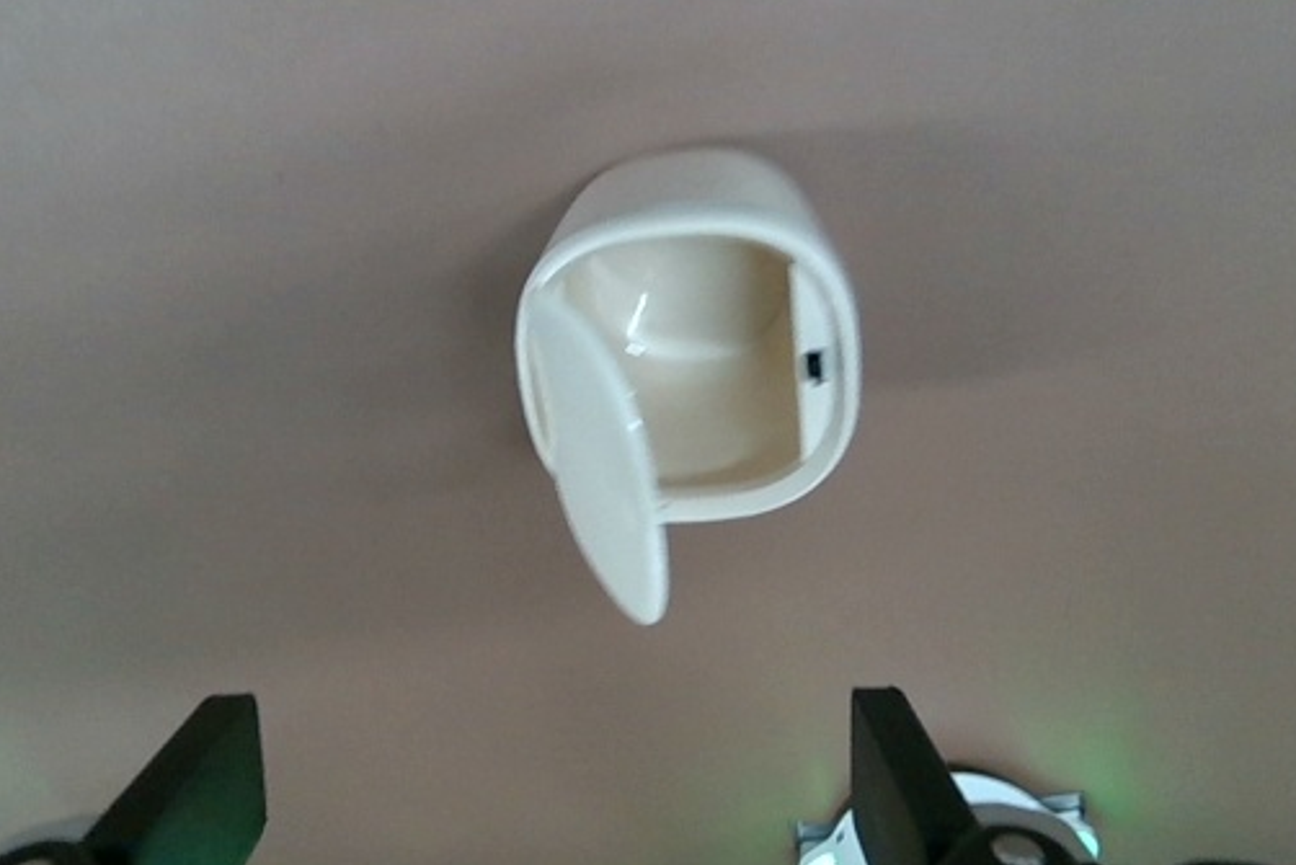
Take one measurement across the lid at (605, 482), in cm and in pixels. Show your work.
Actual size ≈ 11.6 cm
Edge pixels: (571, 308), (632, 617)
Size in pixels = √((632 - 571)² + (617 - 308)²) = 315 px
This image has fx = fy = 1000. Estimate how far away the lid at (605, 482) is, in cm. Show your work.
Distance = focal length · actual size / size in pixels = 1000 · 11.6 / 315 = 36.8 cm
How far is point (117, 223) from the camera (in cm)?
53.4
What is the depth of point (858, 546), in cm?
57.8
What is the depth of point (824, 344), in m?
0.389
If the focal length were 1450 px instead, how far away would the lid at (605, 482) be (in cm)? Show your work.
Distance = focal length · actual size / size in pixels = 1450 · 11.6 / 315 = 53.4 cm
